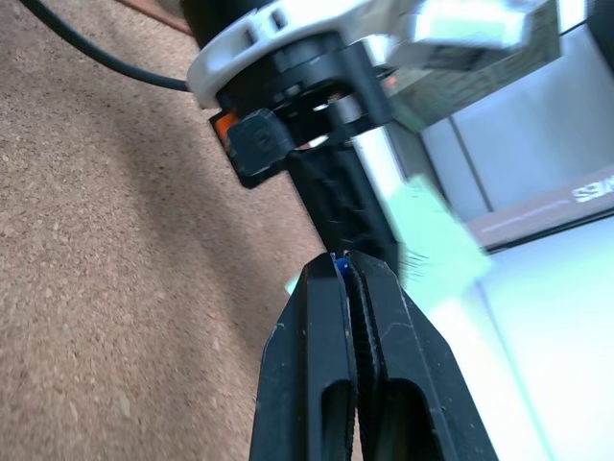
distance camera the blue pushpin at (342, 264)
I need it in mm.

91 millimeters.

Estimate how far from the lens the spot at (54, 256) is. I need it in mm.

140 millimeters.

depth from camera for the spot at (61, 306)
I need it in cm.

13.6 centimeters.

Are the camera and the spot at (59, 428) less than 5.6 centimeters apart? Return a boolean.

False

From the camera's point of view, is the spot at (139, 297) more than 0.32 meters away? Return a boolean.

False

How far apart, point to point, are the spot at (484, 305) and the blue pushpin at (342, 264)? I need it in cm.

61.8 centimeters.

